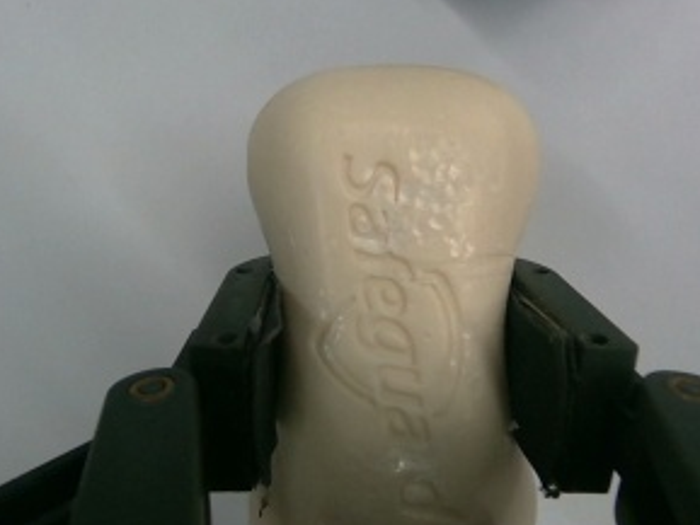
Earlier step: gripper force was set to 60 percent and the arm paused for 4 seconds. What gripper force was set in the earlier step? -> 60 percent
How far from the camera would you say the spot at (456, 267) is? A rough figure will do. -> 80 millimeters
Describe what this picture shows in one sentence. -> A cream bar of soap with the word Safeguard pressed into it is held between two dark gripper jaws above a plain pale surface.
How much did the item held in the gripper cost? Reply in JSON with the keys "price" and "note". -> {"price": null, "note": "The price can't be told from the photo."}
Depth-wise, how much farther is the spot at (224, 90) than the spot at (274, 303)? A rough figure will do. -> 96 millimeters
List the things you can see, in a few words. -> Soap bar, two gripper jaws, pale surface
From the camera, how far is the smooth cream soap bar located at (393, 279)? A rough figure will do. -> 80 millimeters
